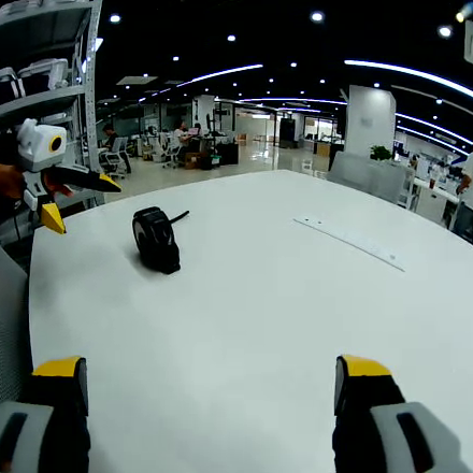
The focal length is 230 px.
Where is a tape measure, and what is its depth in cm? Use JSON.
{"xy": [156, 238], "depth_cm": 32.6}
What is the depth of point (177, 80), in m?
4.713
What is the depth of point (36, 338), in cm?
21.3
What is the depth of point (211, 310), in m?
0.277
